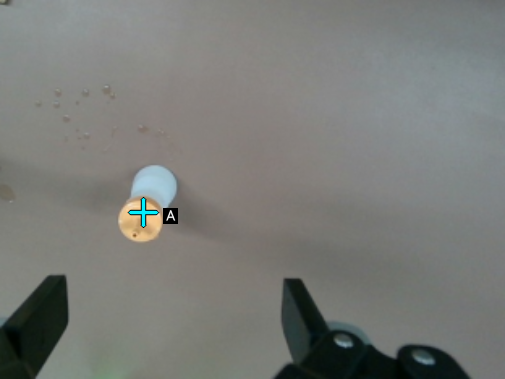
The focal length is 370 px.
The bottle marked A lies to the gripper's left.
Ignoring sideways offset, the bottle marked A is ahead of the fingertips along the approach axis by 28 centimetres.
